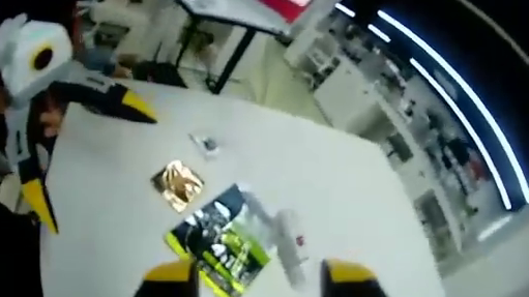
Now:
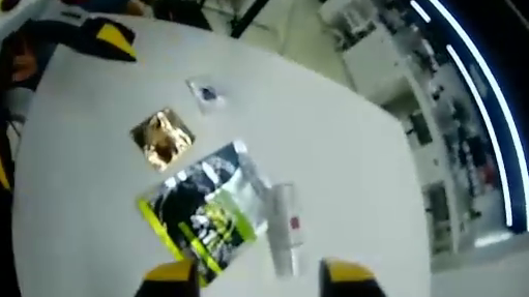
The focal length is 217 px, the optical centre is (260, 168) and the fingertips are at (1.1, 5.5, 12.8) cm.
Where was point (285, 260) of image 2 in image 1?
[297, 275]
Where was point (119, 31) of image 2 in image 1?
[140, 98]
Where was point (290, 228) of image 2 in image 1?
[296, 246]
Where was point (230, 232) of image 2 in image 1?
[246, 255]
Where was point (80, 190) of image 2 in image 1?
[109, 231]
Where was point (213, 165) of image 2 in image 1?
[224, 202]
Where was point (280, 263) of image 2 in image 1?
[293, 279]
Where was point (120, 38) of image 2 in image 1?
[142, 104]
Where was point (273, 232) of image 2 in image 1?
[283, 253]
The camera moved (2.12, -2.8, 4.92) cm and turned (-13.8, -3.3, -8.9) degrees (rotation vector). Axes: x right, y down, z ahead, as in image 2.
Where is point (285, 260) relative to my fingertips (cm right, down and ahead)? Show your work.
In image 1: (297, 275)
Lens distortion: too large to triangulate
Depth by eye ≈ 25.7 cm
Right of the camera ≈ 3.2 cm
Down from the camera ≈ 11.6 cm
Offset = (right, down, depth) - fingertips = (3.2, 11.6, 25.7) - (1.1, 5.5, 12.8) = (2.1, 6.1, 12.9) cm
Between the fingers? no
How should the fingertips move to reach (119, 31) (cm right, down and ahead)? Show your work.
In image 1: (140, 98)
Lens distortion: too large to triangulate
Depth by eye ≈ 13.6 cm
Right of the camera ≈ -12.8 cm
Down from the camera ≈ -12.5 cm
Offset = (right, down, depth) - fingertips = (-12.8, -12.5, 13.6) - (1.1, 5.5, 12.8) = (-13.9, -18.0, 0.8) cm
Between the fingers? no
